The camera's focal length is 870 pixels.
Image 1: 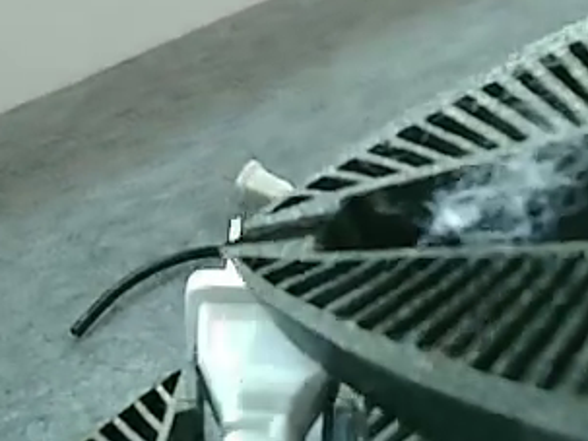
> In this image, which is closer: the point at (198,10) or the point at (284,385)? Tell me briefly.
It looks like the point at (284,385) is nearer.
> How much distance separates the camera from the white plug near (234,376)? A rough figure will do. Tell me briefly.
Looks like 0.12 meters.
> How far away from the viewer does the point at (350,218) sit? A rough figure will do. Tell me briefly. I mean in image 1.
0.13 meters, roughly.
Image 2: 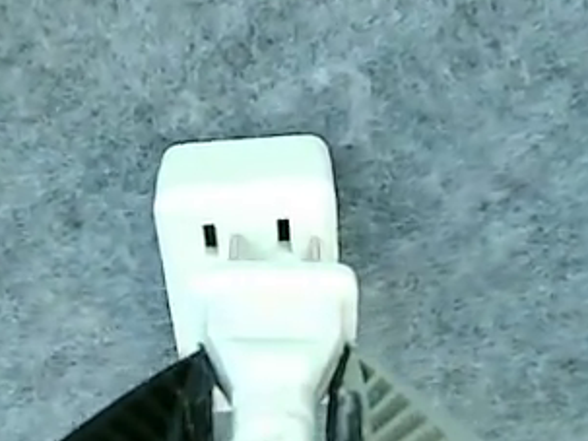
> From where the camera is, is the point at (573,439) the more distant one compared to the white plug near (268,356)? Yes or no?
Yes.
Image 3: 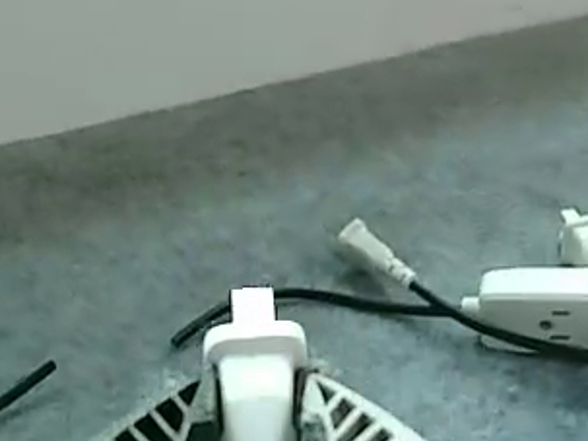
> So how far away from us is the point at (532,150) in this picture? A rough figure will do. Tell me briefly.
About 0.50 meters from the camera.
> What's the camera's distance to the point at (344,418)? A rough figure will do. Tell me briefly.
About 0.12 meters from the camera.
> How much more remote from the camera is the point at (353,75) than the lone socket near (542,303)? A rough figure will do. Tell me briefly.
The point at (353,75) is 0.25 meters farther back.
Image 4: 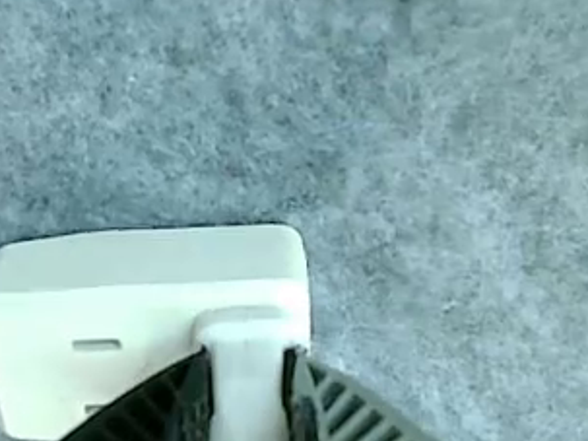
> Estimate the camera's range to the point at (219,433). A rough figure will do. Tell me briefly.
Estimated at 0.12 meters.
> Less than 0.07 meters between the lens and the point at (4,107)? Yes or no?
No.
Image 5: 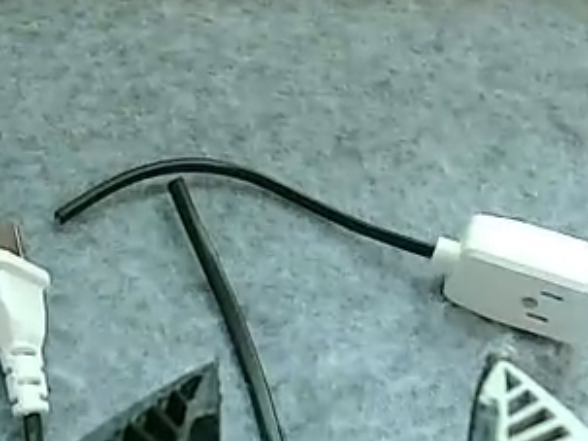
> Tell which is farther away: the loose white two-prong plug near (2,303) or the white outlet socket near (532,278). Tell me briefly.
I think the white outlet socket.
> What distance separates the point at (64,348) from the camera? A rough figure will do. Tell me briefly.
The camera is 0.23 meters from the point at (64,348).
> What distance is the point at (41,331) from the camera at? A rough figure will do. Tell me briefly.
0.22 meters from the camera.
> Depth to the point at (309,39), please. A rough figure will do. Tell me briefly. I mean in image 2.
0.15 meters from the camera.
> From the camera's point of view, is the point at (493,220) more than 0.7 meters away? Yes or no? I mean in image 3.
No.
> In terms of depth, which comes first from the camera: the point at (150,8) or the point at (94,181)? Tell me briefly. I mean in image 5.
Going with the point at (94,181).
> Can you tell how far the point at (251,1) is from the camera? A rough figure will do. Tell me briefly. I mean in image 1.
Around 0.56 meters.
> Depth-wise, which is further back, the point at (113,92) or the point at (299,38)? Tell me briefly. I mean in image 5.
Probably the point at (299,38).
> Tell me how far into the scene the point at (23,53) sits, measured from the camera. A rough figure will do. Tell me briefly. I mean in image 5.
0.29 meters or so.
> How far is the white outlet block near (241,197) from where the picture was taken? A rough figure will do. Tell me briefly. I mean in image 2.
Roughly 0.14 meters.
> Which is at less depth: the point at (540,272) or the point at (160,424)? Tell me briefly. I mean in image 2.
The point at (160,424) is nearer the lens.
